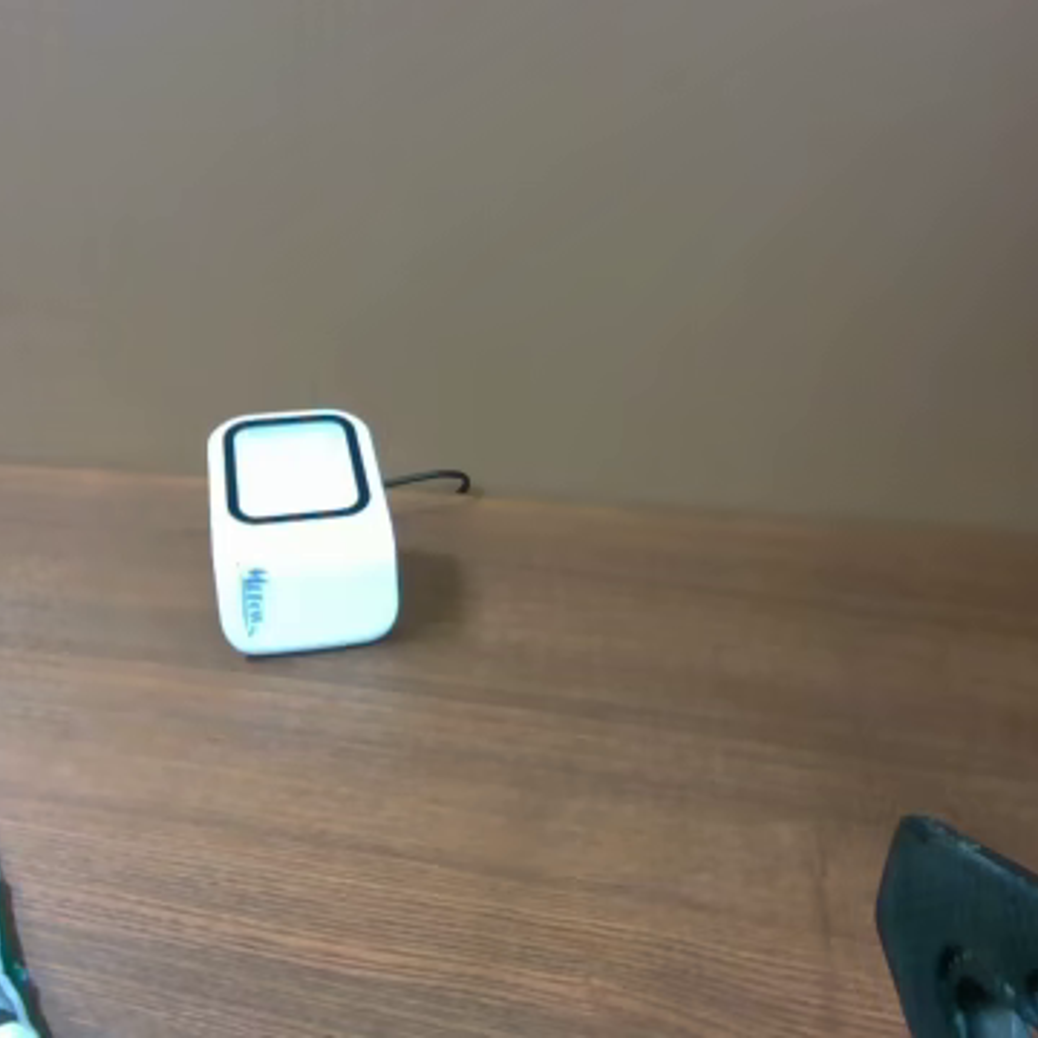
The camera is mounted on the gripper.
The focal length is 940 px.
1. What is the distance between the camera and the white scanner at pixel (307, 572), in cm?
45.6 cm
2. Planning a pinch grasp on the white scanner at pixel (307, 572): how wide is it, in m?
0.087 m
